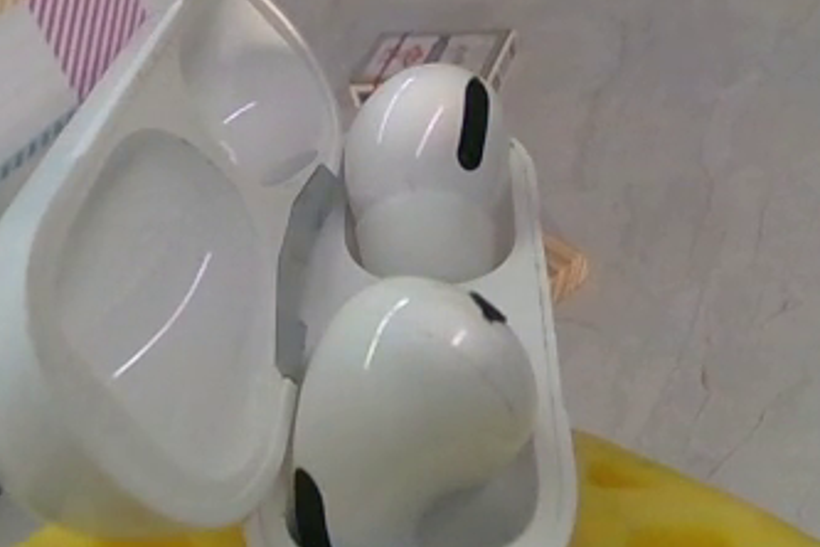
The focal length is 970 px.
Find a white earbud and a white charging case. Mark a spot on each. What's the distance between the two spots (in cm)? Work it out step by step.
White earbud: pixel (419, 388), depth ≈ 5.6 cm
White charging case: pixel (146, 301), depth ≈ 5.8 cm
Difference across the image ≈ 1.7 cm
Depth difference = 5.8 - 5.6 = 0.2 cm
Straight-line distance = √(difference across the image² + depth difference²) = √(1.7² + 0.2²) = 1.7 cm
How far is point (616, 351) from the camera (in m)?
0.390
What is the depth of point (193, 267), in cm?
6.4
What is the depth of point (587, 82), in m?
0.555
